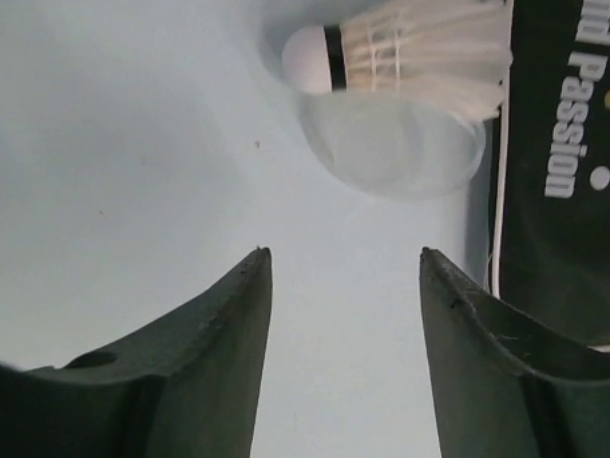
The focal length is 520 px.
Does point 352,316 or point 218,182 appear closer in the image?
point 218,182

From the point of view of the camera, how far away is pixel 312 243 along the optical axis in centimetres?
24.8

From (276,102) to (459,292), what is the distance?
5.56 inches

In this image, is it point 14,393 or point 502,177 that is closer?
point 14,393

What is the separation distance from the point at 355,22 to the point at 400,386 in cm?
19.1

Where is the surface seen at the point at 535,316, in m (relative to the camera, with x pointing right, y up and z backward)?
(0.120, -0.046, -0.265)

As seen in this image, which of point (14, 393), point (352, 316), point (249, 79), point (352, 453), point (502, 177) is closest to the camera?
point (14, 393)

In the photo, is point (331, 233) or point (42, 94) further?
point (331, 233)

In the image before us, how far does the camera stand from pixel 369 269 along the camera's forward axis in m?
0.260

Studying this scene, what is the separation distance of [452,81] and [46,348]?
0.202 metres

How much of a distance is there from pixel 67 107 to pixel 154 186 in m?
0.044

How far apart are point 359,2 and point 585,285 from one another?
0.594 ft

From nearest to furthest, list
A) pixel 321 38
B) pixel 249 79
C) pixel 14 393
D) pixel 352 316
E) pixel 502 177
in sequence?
pixel 14 393 < pixel 321 38 < pixel 249 79 < pixel 502 177 < pixel 352 316

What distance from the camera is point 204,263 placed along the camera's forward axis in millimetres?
239

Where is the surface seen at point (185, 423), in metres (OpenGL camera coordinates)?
(-0.016, -0.027, -0.076)

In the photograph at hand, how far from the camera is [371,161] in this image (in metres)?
0.242

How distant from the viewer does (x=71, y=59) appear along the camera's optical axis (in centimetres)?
20.1

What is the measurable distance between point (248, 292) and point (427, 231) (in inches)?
6.40

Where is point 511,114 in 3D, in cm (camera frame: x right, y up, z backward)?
(9.7, 5.4, -23.5)

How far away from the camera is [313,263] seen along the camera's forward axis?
251 millimetres

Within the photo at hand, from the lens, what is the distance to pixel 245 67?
216mm

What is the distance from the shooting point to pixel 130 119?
213mm

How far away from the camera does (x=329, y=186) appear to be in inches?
9.50
